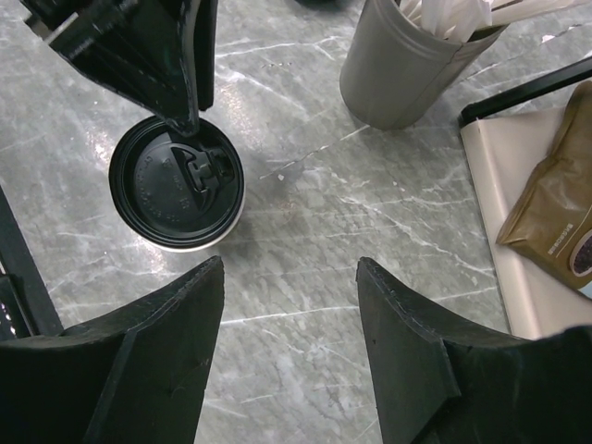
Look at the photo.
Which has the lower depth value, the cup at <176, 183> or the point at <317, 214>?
It's the cup at <176, 183>.
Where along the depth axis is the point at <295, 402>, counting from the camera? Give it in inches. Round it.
Close to 14 in.
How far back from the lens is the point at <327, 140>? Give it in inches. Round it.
Looks like 15 in.
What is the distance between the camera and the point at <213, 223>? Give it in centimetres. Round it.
Looks like 26 cm.
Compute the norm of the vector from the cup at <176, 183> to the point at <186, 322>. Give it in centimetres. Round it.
Roughly 18 cm in a straight line.
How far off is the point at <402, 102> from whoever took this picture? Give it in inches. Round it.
13 in or so.
